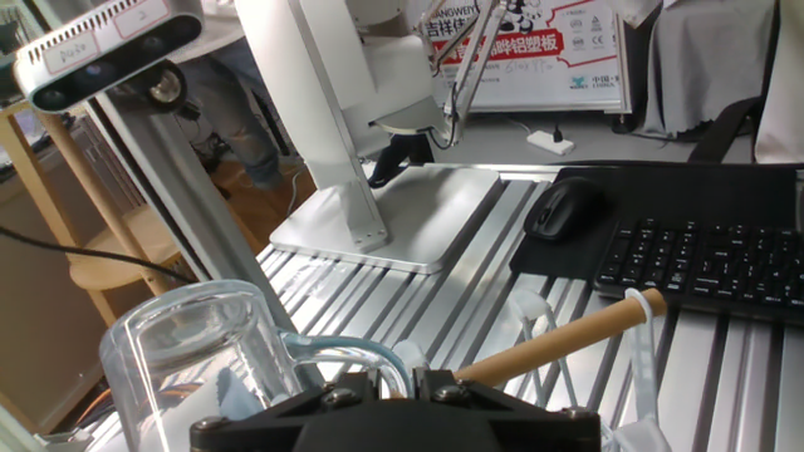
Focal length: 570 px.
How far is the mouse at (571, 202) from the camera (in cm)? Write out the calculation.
Physical span ~ 10.0 cm
Edges: (526, 233), (598, 185)
Apparent span = sqrt((598 - 526)**2 + (233 - 185)**2) = 87 px
Depth = focal length * physical span / apparent span = 570 * 10.0 / 87 = 65.5 cm
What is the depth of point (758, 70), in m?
1.952
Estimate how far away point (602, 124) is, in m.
2.432
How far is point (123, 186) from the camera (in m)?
1.871
